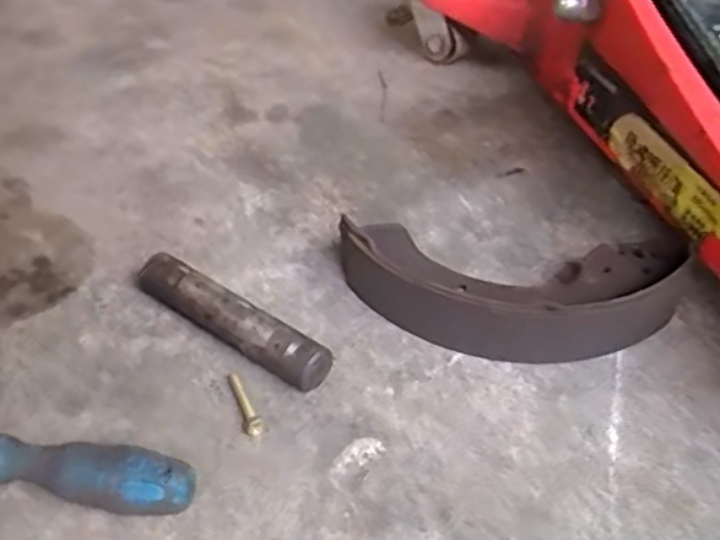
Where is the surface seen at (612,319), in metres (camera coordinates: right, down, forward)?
(0.130, 0.026, 0.382)

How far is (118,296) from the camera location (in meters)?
0.438

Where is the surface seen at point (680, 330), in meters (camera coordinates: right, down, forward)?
(0.184, 0.035, 0.429)

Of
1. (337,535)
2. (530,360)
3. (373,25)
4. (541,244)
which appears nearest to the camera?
(337,535)

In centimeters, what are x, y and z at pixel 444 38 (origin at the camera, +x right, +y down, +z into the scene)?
(7.3, -19.9, 64.0)

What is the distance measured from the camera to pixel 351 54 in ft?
2.205

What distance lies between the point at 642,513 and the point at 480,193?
253mm

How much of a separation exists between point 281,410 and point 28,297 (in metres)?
0.174

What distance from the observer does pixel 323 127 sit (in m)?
0.582

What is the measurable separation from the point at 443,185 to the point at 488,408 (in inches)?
7.80

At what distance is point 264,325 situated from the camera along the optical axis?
0.393 m

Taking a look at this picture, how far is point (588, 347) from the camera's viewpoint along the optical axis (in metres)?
0.397

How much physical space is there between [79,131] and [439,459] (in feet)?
1.269

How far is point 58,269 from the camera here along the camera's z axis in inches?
17.97

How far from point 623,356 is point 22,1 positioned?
66.9cm

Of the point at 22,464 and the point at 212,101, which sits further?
the point at 212,101

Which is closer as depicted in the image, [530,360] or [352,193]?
[530,360]

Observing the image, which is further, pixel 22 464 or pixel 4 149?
pixel 4 149

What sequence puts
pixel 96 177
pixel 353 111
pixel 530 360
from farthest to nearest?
pixel 353 111
pixel 96 177
pixel 530 360

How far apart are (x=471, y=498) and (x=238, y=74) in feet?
1.423

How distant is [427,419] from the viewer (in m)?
0.378

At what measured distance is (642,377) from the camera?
0.400 m

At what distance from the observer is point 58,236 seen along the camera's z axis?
0.480 meters
